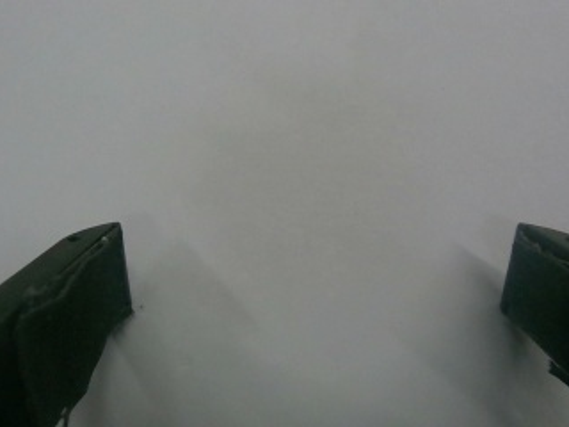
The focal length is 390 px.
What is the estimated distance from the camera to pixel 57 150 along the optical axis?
132mm

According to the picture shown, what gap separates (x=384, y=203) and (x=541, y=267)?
56mm

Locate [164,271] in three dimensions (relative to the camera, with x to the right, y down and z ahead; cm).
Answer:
(-3.7, 1.8, 11.8)

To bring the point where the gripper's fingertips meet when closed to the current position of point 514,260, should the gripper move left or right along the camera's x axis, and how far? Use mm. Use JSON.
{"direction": "right", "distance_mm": 43}

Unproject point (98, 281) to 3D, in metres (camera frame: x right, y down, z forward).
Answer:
(-0.037, 0.014, 0.076)

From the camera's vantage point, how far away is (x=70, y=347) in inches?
2.65

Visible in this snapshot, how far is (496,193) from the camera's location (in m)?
0.13

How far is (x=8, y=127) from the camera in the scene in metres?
0.14

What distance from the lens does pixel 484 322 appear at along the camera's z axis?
117 mm

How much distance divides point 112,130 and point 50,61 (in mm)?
42

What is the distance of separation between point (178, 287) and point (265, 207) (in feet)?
0.12

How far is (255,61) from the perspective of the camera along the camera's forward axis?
14.6 centimetres

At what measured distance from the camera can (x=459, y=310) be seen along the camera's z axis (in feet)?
0.39

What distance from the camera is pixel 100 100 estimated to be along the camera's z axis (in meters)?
0.14

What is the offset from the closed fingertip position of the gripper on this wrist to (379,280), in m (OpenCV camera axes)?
(0.022, 0.014, 0.007)

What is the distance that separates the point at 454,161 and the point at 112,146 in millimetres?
119

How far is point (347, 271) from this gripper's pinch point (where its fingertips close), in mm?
18

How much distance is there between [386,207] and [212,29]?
9.6cm

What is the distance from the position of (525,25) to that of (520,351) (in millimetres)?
126

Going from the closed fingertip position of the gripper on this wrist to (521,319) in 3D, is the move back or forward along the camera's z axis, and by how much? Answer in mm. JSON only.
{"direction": "back", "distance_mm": 27}

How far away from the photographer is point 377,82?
0.473 feet

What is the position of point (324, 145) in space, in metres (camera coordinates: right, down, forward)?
(0.014, -0.024, 0.135)
